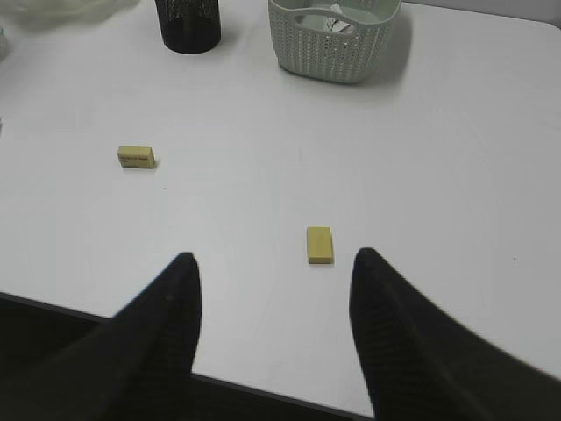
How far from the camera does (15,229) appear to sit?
1.277ft

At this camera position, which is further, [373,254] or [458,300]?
[458,300]

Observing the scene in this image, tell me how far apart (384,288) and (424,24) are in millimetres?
603

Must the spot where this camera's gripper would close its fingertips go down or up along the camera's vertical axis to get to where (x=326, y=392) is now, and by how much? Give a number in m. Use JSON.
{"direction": "down", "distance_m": 0.117}

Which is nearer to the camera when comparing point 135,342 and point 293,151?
point 135,342

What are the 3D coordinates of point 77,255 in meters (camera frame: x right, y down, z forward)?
(-0.177, 0.053, 0.375)

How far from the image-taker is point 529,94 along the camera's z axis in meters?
0.520

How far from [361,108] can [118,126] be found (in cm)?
27.3

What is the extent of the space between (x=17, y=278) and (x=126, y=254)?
3.47 inches

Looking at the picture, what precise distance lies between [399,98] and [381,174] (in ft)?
0.409

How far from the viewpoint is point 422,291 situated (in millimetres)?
361

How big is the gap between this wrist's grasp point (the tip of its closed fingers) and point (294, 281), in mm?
247

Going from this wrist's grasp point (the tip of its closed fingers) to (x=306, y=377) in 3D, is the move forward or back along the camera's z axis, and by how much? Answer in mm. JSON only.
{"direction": "forward", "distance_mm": 196}

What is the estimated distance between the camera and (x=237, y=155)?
449 mm

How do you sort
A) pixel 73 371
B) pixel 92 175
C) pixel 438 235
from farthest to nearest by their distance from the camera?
pixel 92 175 → pixel 438 235 → pixel 73 371

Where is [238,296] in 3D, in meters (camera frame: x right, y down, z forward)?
(-0.036, 0.084, 0.354)

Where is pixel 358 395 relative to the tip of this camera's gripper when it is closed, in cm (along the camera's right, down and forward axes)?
(5.5, 11.8, 19.0)

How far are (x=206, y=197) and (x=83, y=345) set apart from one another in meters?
0.342

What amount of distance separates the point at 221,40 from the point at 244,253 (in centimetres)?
32.7

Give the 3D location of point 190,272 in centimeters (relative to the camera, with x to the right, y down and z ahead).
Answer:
(-2.2, 1.9, 10.5)

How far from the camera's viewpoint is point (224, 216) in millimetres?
403

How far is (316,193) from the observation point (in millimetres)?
422

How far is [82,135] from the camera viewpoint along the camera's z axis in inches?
18.18

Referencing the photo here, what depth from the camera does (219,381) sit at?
0.317 metres

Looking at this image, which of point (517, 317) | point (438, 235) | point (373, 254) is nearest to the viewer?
point (373, 254)

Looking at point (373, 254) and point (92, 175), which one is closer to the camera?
point (373, 254)

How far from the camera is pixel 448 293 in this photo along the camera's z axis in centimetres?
36.0
